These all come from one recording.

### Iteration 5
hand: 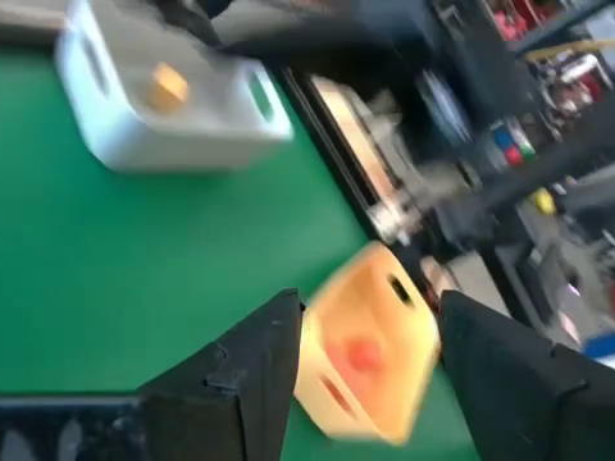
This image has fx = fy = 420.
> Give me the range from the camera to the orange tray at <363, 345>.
47.5cm, roughly.
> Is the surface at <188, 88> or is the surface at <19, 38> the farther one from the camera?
The more distant is the surface at <188, 88>.

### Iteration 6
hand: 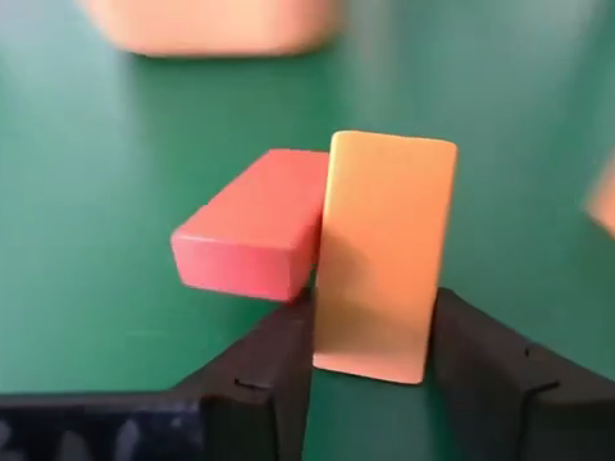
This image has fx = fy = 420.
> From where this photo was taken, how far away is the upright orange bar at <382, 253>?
9.5cm or so.
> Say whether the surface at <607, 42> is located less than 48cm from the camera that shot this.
Yes
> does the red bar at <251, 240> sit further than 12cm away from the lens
No
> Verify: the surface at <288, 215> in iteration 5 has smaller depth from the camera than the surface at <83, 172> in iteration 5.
No
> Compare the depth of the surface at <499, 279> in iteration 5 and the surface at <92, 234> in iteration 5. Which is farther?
It's the surface at <499, 279> in iteration 5.
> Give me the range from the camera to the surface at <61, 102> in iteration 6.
Looks like 20.2cm.
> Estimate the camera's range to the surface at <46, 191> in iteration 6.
Depth: 16.0cm.
